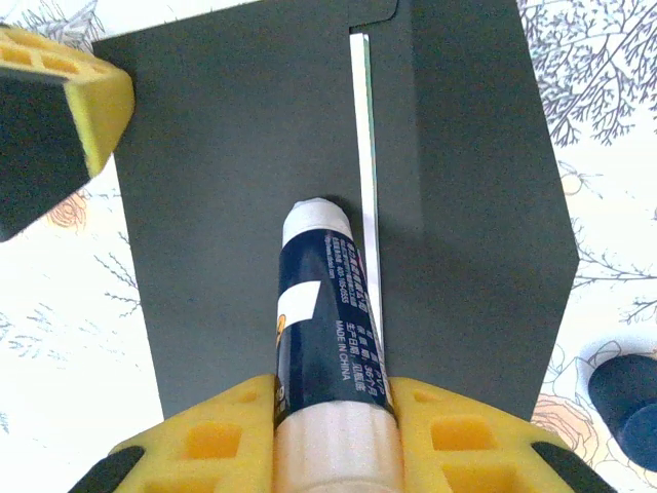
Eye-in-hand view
deeper object, the glue tube at [323, 309] vs point [569, 387] - Point [569, 387]
deeper object, point [181, 276] vs point [598, 54] - Point [181, 276]
deeper object, point [256, 109] vs point [372, 420] - Point [256, 109]
deeper object, point [149, 204] vs point [33, 205] - Point [149, 204]
Euclidean distance point [149, 204] to the glue tube at [323, 309] - 11.2 cm
distance point [598, 54] to point [256, 109] - 11.0 cm
